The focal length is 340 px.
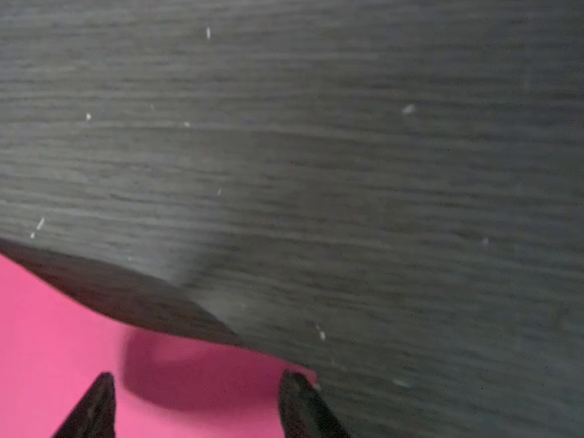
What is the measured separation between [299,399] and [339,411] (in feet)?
0.073

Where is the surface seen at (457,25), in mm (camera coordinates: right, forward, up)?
(35, 83, 40)

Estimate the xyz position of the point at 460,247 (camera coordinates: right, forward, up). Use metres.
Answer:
(0.037, 0.092, -0.006)

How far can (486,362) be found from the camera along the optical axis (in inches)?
3.77

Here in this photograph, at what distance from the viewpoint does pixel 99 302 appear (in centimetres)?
10.2

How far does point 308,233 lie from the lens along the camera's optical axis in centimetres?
9.4

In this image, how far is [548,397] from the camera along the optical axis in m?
0.096

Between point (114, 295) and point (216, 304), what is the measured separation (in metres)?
0.035

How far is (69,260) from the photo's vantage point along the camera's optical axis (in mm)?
100

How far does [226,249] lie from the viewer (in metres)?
0.096

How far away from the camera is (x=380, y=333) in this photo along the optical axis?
3.81 inches

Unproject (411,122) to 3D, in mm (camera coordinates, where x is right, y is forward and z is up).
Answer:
(27, 87, 21)

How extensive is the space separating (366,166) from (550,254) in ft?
0.137

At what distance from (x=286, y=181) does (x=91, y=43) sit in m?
0.070

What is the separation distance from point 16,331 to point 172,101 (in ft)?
0.315

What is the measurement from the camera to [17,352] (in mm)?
105

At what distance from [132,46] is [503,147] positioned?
0.313 ft

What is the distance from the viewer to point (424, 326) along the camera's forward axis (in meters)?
0.095
